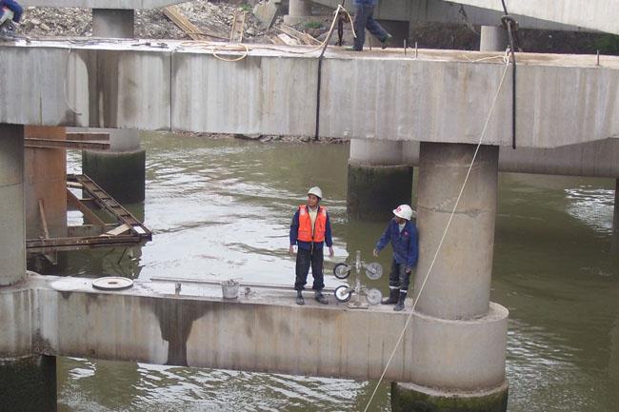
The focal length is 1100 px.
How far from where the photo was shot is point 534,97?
39.0ft

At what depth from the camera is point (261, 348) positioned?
13.1 metres

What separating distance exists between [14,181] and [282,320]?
11.8 feet

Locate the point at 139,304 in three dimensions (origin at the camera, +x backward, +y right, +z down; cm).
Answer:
(-1318, -204, 119)

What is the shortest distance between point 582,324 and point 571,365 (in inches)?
81.7

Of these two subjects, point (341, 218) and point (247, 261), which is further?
point (341, 218)

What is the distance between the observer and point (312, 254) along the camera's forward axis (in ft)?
42.8

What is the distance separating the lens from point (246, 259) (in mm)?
20766

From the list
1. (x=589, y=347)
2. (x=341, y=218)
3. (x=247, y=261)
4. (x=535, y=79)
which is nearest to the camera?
(x=535, y=79)

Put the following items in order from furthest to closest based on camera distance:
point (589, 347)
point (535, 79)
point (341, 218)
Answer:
point (341, 218), point (589, 347), point (535, 79)

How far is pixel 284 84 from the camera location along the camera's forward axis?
12250 mm

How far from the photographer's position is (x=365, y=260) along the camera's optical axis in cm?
2130

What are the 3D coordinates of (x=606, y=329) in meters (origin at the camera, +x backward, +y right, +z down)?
(-17.70, 4.79, 2.00)

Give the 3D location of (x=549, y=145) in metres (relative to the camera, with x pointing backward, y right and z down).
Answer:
(-11.97, 2.61, -0.67)

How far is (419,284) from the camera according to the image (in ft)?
42.1

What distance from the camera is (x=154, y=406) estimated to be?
560 inches

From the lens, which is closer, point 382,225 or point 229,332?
point 229,332

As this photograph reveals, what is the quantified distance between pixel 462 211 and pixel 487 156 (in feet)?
2.27

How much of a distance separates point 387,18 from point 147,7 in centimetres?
701

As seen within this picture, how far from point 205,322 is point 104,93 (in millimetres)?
2947

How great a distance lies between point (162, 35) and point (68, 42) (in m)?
31.6

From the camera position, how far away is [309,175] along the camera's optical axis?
29.5 meters
